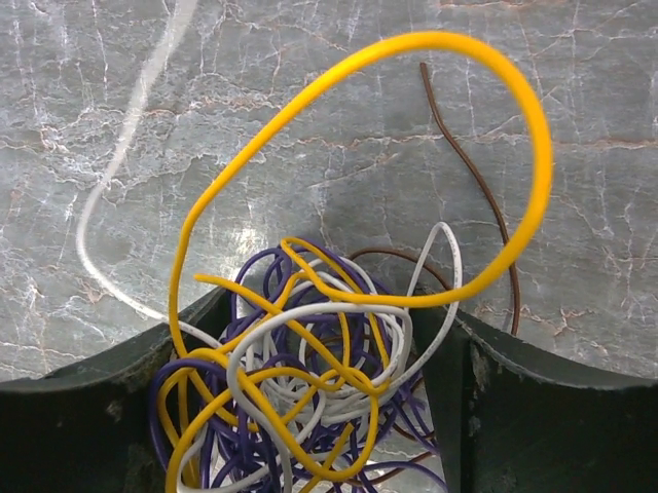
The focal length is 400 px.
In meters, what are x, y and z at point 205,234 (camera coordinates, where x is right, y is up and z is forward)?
(-0.049, 0.005, 0.161)

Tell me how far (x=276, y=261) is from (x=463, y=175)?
3.06 inches

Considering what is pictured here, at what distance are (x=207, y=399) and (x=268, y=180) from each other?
0.088 m

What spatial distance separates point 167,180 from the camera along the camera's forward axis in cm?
16.2

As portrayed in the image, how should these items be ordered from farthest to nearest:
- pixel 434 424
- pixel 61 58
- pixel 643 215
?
pixel 61 58, pixel 643 215, pixel 434 424

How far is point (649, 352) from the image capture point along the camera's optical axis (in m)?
0.145

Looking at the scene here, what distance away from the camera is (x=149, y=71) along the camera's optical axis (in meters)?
0.160

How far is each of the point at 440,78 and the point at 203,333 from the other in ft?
0.398

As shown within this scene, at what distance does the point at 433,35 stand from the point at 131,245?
14.3 centimetres

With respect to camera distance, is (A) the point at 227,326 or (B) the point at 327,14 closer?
(A) the point at 227,326

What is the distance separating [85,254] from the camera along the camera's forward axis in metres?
0.167

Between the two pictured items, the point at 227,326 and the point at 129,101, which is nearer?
the point at 227,326

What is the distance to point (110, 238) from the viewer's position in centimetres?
16.6

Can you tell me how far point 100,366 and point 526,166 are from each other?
14.6 cm

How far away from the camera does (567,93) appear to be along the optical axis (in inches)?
5.66

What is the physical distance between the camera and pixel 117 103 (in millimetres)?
162

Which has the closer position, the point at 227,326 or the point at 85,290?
the point at 227,326

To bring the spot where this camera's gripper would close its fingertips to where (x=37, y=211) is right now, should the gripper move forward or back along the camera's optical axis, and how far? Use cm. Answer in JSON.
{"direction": "forward", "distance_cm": 1.9}

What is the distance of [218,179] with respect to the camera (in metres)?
0.156

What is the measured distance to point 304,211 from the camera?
15.6 centimetres

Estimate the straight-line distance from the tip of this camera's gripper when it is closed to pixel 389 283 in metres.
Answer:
0.027

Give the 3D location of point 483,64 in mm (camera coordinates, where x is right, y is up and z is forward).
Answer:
(57, 67, 146)

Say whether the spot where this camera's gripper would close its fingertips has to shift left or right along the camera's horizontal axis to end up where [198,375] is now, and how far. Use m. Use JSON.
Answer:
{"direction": "left", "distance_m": 0.027}

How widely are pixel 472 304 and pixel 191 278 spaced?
0.111 metres

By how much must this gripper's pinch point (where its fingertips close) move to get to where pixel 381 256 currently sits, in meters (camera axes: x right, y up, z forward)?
(0.023, 0.015, 0.005)

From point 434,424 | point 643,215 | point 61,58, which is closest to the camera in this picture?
point 434,424

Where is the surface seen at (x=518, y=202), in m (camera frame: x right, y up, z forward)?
(0.071, 0.016, 0.148)
